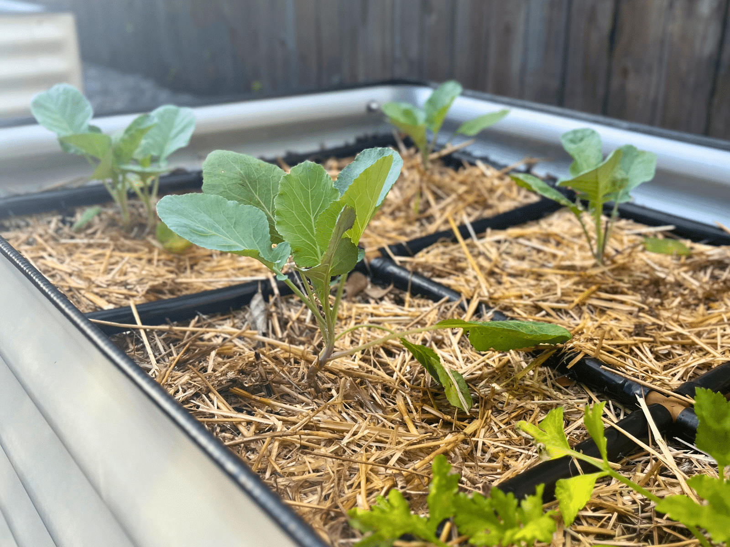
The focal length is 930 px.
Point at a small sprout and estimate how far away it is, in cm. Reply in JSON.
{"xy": [117, 149], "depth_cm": 86.5}
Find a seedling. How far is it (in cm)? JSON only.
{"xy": [317, 241], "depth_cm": 61.5}
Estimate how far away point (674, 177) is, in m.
0.91
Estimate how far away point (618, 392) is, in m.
0.63
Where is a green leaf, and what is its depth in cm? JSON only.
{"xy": [508, 333], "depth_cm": 61.8}
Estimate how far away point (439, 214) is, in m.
0.99
